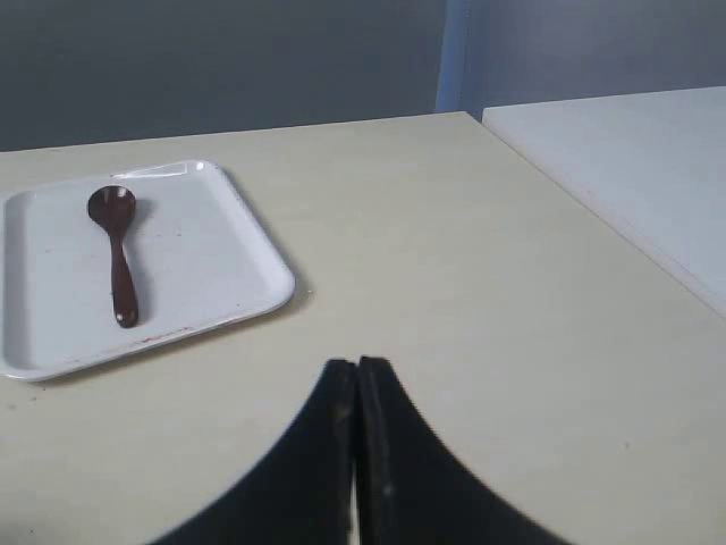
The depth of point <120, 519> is 275 mm.
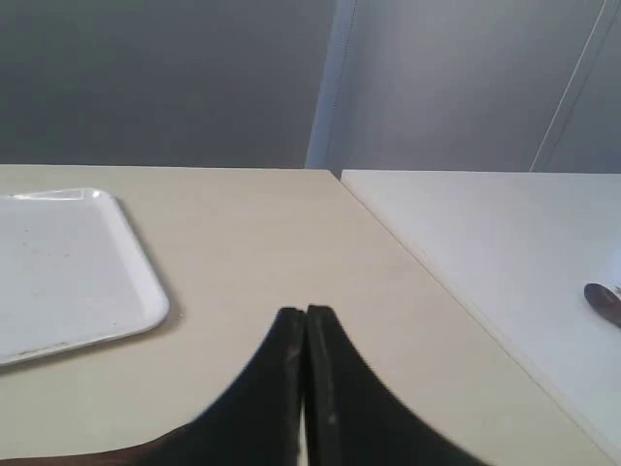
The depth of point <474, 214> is 713 mm.
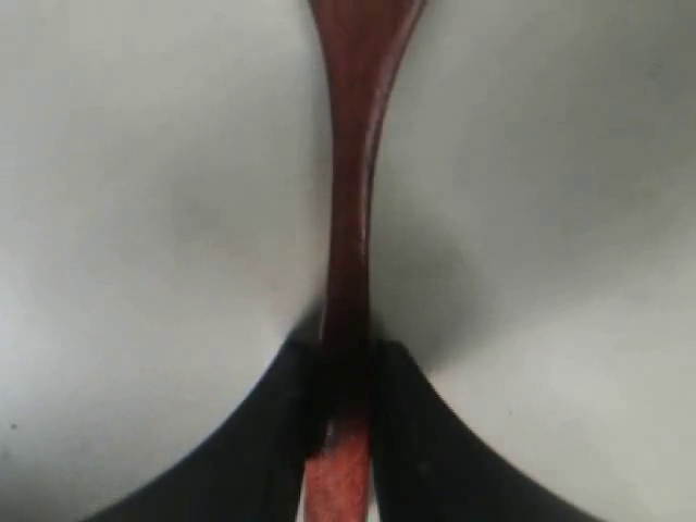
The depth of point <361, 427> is 107 mm.
